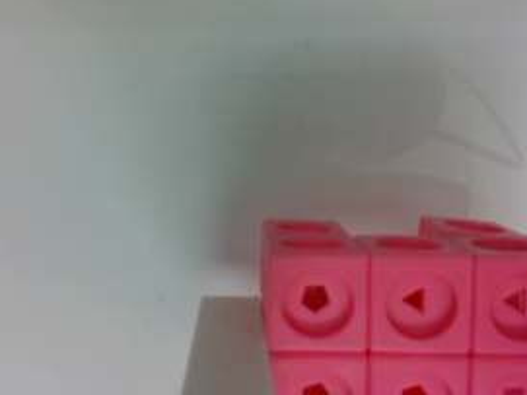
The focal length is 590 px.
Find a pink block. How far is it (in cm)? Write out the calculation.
Position in the image: (421, 275)
Opposite edges: (372, 294), (471, 294)
Size in the image = 471 − 372 = 99 px
True size ≈ 1.8 cm
Depth = focal length × true size ÷ size in the image = 590 × 1.8 ÷ 99 = 10.7 cm
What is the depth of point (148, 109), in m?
0.16
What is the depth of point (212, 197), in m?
0.16
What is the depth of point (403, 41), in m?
0.16
